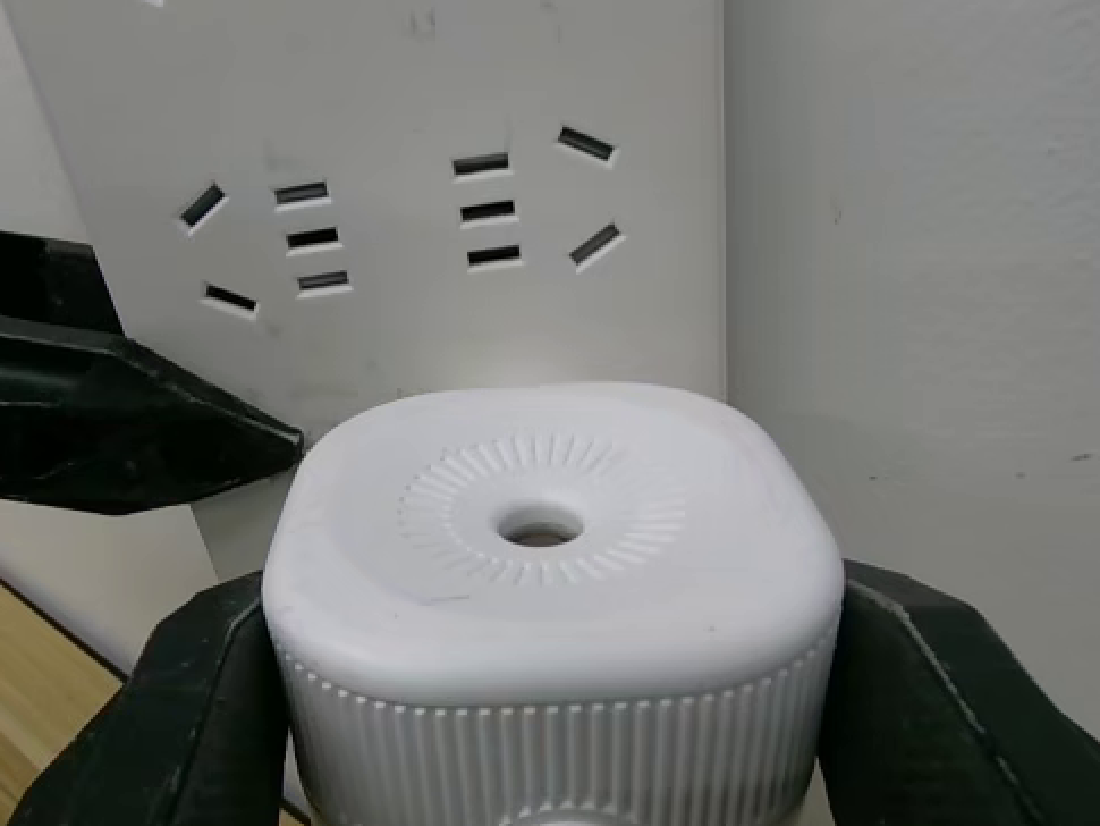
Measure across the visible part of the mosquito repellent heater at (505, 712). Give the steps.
Real span: about 4.8 cm
Edges: (291, 712), (822, 712)
Span in pixels = 822 - 291 = 531 px
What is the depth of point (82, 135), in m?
0.11
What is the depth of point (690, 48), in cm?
10.8
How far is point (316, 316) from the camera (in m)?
0.13
